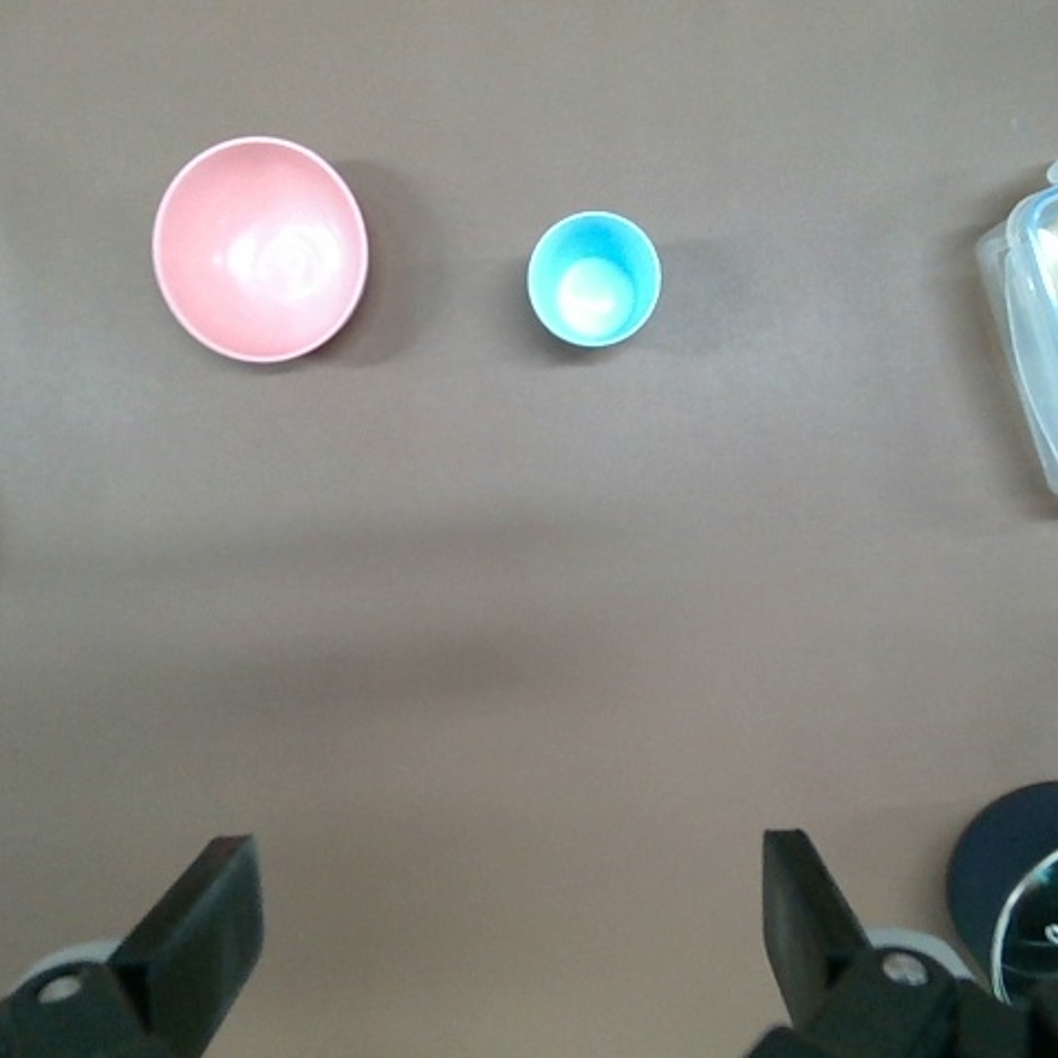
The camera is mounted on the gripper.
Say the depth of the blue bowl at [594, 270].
56.0 centimetres

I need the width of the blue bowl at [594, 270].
8.3 centimetres

